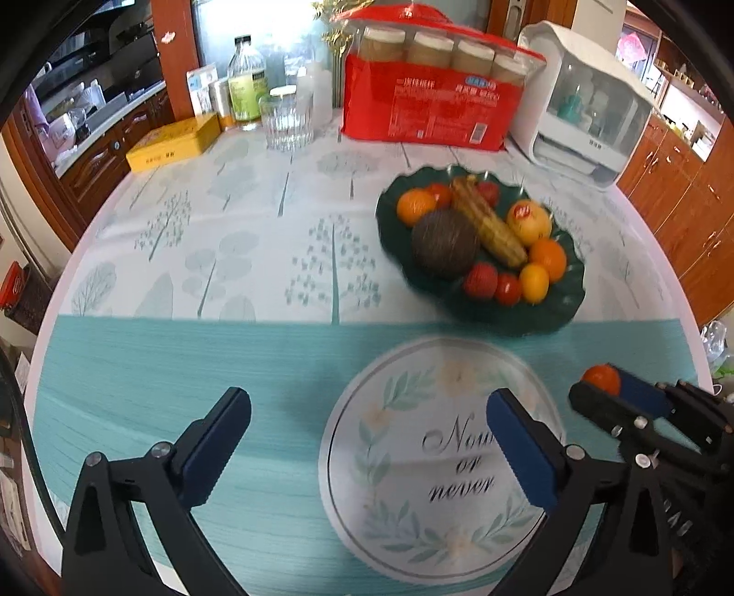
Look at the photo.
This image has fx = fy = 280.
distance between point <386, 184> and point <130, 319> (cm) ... 33.9
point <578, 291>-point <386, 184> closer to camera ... point <578, 291>
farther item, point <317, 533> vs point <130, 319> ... point <130, 319>
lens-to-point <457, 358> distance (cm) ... 22.0
